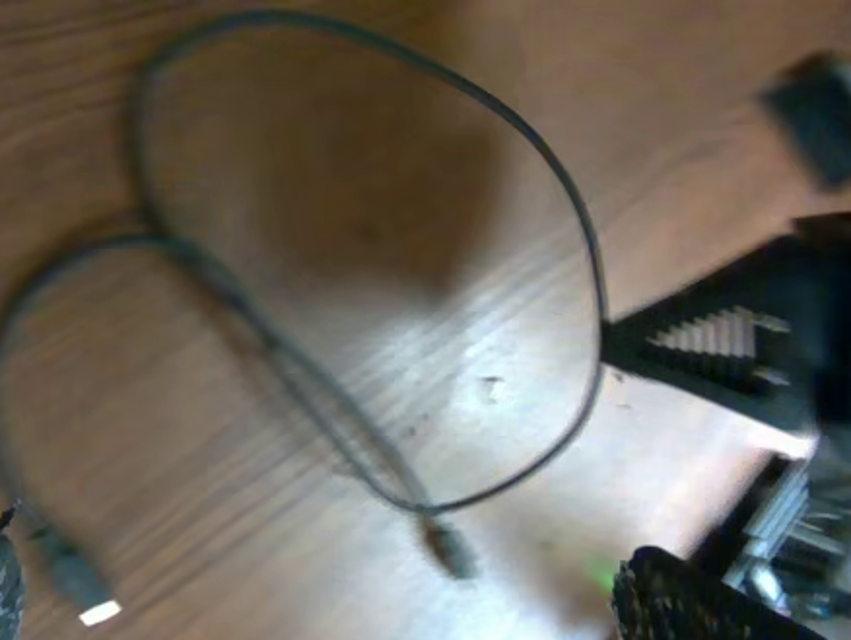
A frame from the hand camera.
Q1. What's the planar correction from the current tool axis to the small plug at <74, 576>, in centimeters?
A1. left: 8.7; down: 9.0

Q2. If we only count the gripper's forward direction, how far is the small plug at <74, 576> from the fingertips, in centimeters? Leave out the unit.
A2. 8.6

